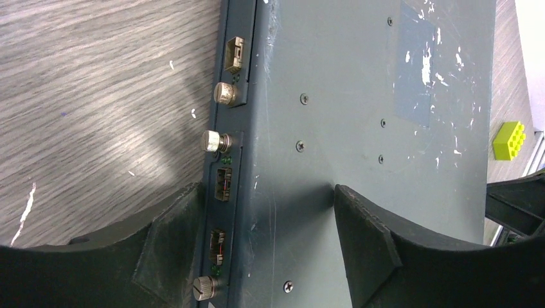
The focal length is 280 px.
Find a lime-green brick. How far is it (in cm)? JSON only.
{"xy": [509, 138], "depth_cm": 41.0}
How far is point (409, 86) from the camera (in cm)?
19.3
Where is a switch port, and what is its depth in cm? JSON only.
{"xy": [218, 234], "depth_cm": 12.4}
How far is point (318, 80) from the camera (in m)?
0.140
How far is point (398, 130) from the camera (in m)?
0.186
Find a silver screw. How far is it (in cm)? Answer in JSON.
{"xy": [288, 285], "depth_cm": 13.0}
